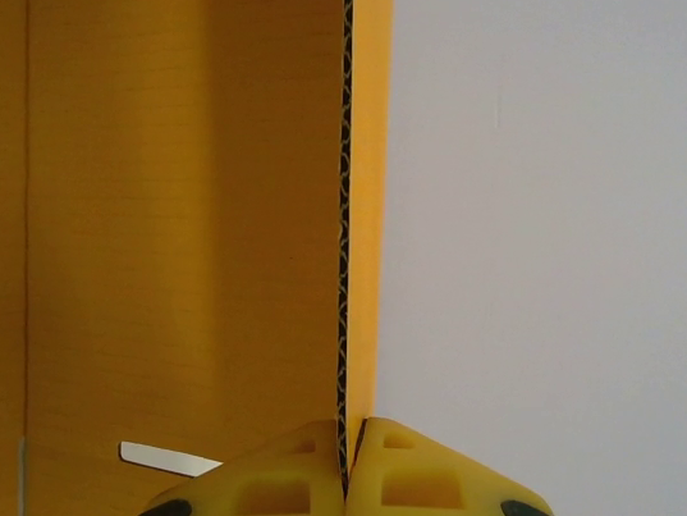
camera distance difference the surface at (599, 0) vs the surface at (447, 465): 21.3 cm
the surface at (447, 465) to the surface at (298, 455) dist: 2.2 cm
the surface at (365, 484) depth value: 6.8 cm
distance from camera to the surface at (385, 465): 7.3 cm
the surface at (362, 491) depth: 6.6 cm
